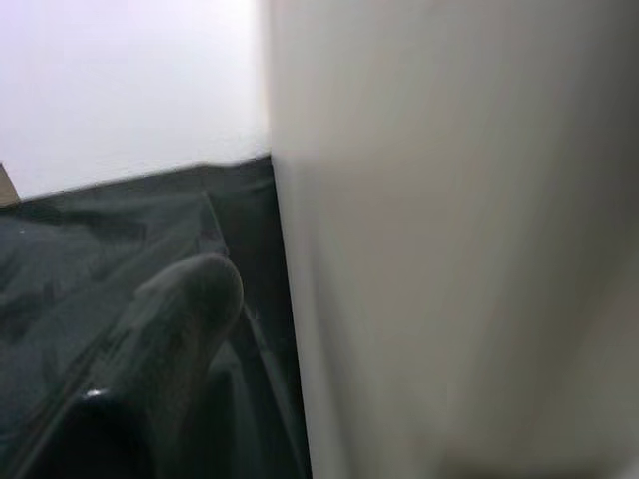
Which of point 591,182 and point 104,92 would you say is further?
point 104,92

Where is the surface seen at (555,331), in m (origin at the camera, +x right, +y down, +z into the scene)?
(0.030, 0.012, 0.052)

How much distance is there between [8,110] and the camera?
0.412 meters

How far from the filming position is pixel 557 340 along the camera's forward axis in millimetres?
53

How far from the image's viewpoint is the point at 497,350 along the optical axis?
0.208 feet

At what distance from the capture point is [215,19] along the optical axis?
0.423m

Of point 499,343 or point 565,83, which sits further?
point 499,343

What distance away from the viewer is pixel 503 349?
0.203ft

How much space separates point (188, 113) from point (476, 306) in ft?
1.542

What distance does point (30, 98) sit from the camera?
0.413m

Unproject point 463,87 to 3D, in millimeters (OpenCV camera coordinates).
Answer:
(18, -20, 53)

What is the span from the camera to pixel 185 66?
17.44 inches

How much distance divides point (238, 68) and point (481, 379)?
1.517 ft

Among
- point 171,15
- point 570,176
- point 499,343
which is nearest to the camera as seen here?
point 570,176

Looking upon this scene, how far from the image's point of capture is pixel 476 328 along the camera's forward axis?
0.217ft

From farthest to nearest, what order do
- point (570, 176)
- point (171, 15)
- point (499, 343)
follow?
1. point (171, 15)
2. point (499, 343)
3. point (570, 176)

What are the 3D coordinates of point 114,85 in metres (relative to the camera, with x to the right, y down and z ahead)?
(-0.224, -0.161, 0.430)

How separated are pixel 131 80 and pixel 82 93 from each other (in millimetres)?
51

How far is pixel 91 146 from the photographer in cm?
45.5

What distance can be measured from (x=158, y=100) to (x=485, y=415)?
47.5cm

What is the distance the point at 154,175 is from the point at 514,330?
1.614 feet

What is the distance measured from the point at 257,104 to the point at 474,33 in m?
0.466
